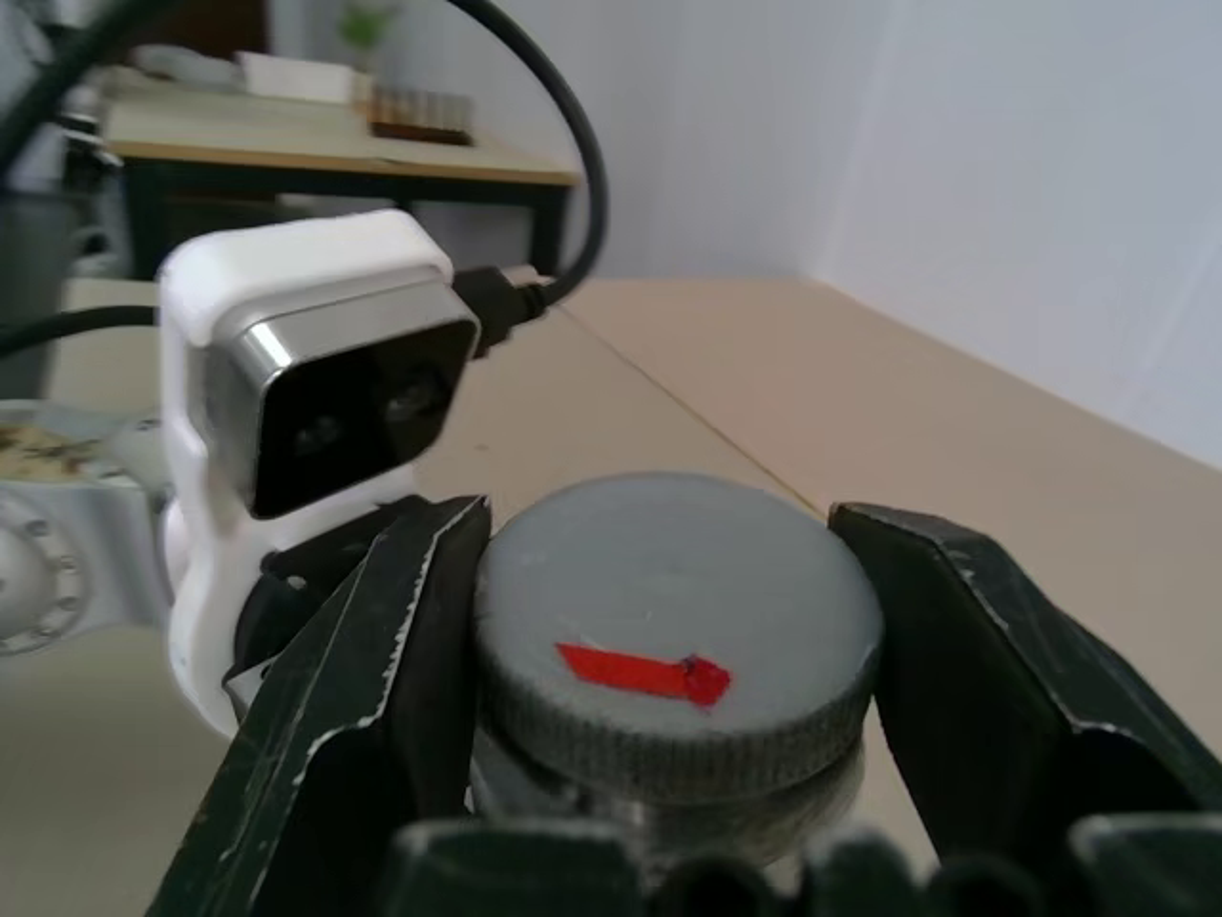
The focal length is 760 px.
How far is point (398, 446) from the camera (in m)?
0.14
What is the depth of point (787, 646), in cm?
7.7
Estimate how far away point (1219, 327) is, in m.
0.59
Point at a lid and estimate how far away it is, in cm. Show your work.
Location: (678, 640)
Endpoints: (476, 638), (879, 638)
Apparent span = 879 - 476 = 403 px
Physical span ≈ 4.2 cm
Depth = focal length * physical span / apparent span = 760 * 4.2 / 403 = 7.9 cm
